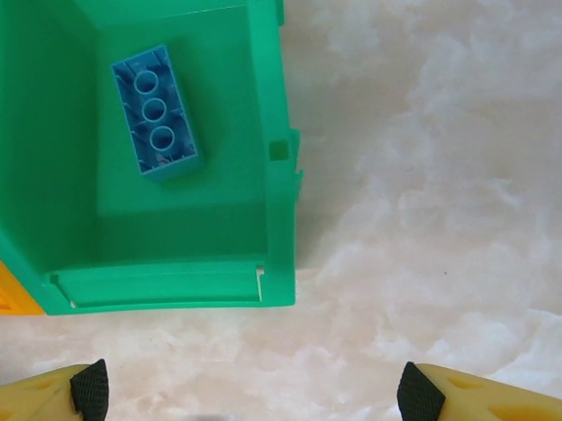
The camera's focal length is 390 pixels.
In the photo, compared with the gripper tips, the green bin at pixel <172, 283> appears higher.
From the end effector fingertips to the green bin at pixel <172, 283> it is 87 mm.
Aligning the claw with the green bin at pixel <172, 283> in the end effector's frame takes 34 mm to the left and 20 mm down.
